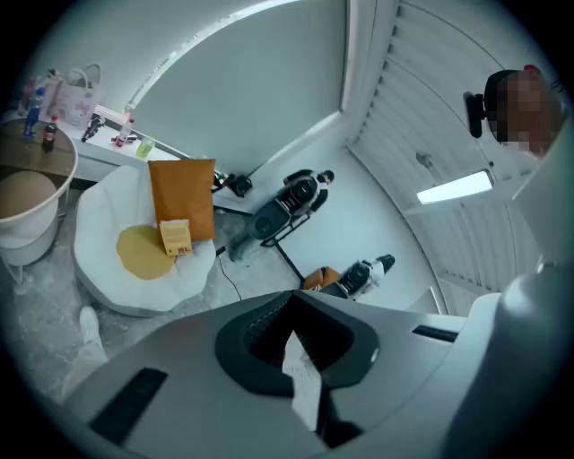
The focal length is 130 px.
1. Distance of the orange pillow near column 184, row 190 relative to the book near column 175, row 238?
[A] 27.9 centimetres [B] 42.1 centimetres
A
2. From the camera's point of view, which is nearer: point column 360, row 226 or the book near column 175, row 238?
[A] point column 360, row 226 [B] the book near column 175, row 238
B
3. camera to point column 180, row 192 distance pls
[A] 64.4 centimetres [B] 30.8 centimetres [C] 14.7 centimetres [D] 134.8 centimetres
A
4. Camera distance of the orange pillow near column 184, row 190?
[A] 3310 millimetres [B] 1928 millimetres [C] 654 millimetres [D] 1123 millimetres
C
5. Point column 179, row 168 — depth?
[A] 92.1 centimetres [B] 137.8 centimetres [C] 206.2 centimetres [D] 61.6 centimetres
D
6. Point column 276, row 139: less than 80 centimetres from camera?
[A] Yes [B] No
B
